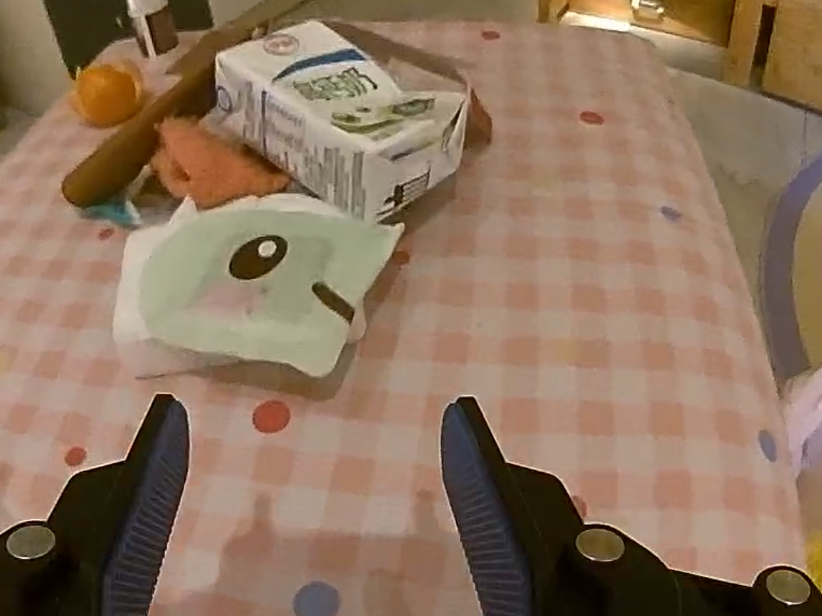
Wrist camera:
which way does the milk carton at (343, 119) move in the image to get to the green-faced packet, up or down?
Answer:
Down
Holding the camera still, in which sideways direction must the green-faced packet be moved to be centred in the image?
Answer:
Right
